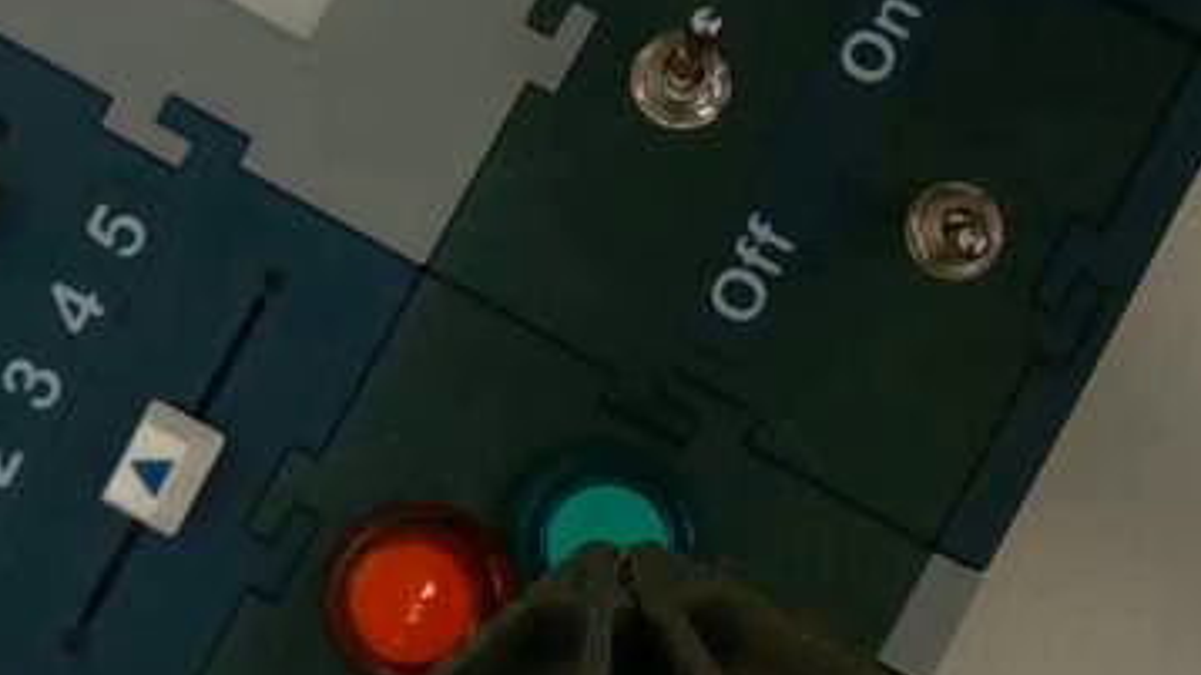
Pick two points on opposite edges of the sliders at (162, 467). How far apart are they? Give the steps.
Actual span ≈ 2.0 cm
Edge pixels: (135, 522), (189, 414)
Span in pixels = √((189 − 135)² + (522 − 414)²) = 121 px
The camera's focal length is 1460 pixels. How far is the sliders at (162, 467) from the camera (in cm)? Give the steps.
Distance from the camera = focal length × actual span / span in pixels = 1460 × 2.0 / 121 = 24.1 cm
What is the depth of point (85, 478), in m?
0.251
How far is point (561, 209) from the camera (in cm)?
25.3
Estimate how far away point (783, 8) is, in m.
0.254
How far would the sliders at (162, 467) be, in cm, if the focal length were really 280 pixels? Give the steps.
Distance from the camera = focal length × actual span / span in pixels = 280 × 2.0 / 121 = 4.6 cm
